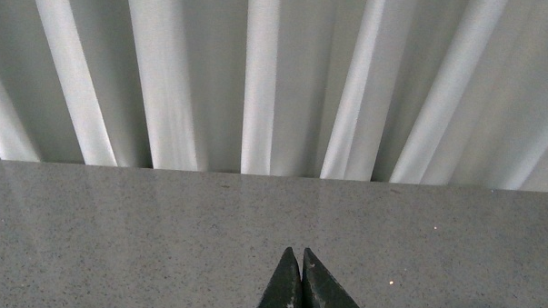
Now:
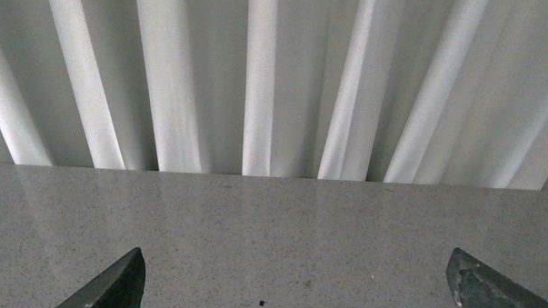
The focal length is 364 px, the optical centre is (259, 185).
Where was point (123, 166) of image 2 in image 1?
[114, 163]
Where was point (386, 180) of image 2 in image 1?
[393, 180]
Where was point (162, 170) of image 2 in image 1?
[156, 167]
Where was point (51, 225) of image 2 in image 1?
[37, 228]
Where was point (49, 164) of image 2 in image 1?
[36, 160]
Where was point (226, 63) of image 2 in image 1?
[224, 54]
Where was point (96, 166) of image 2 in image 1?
[87, 162]
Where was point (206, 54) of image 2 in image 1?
[203, 46]
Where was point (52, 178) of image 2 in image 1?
[39, 175]
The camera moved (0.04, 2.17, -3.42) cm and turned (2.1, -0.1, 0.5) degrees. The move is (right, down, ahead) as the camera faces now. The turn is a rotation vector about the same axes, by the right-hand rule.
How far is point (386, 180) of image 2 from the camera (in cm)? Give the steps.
Same point in image 1: (393, 180)
Lens distortion: small
Corrected for the turn = (393, 180) rotated by (-2.1, 0.1, -0.5) degrees = (394, 192)
Shift in y = 192 - 180 = 12 px
Pixels from centre = 192 - 185 = 7 px
Depth = (focal length · move down - pixels from centre · move ahead) / shift = (364 · 2.17 - 7 · (-3.42)) / 12 = (789.88 - (-23.94)) / 12 = 813.82 / 12 = 67.8 cm
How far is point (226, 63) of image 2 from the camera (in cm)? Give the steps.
Same point in image 1: (224, 54)
Lens distortion: small
Corrected for the turn = (224, 54) rotated by (-2.1, 0.1, -0.5) degrees = (224, 69)
Shift in y = 69 - 63 = 6 px, too small to triangulate
Depth ≈ 58.1 cm
